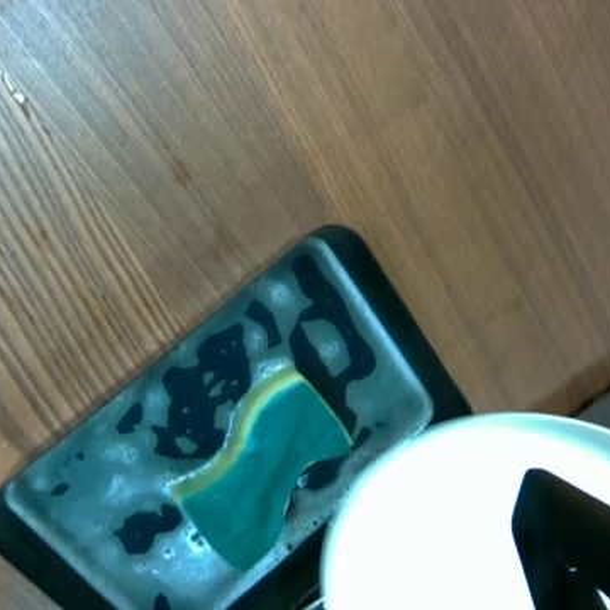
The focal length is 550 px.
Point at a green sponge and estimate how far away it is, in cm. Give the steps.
Location: (287, 432)
Endpoints: (203, 538), (318, 395)
Size in the image = sqrt((318 - 203)**2 + (538 - 395)**2) = 184 px
Actual size ~ 12.1 cm
Distance = focal length * actual size / size in the image = 550 * 12.1 / 184 = 36.2 cm
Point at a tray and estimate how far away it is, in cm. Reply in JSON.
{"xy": [88, 526], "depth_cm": 34.5}
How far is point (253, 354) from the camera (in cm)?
35.8
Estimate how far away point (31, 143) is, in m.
0.307
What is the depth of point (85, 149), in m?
0.316
